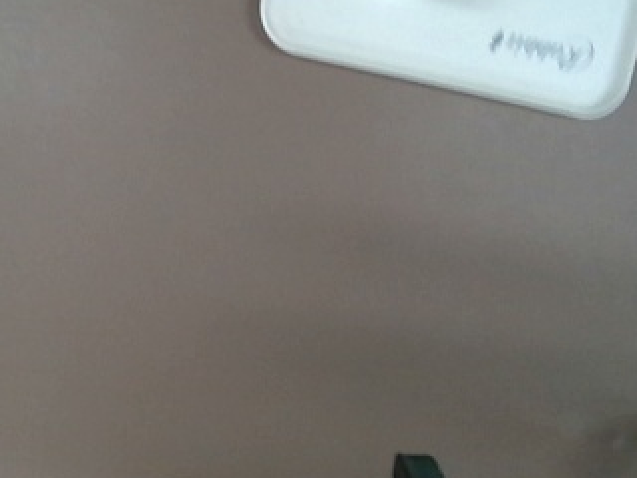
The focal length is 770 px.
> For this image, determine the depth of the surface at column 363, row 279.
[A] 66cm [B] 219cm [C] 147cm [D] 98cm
[A] 66cm
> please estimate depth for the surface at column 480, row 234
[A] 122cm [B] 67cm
[B] 67cm
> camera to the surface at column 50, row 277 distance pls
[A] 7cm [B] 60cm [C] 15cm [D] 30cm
[B] 60cm
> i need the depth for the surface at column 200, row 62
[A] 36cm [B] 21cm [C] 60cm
[C] 60cm
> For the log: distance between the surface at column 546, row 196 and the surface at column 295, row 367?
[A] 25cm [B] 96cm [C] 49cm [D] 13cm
[A] 25cm
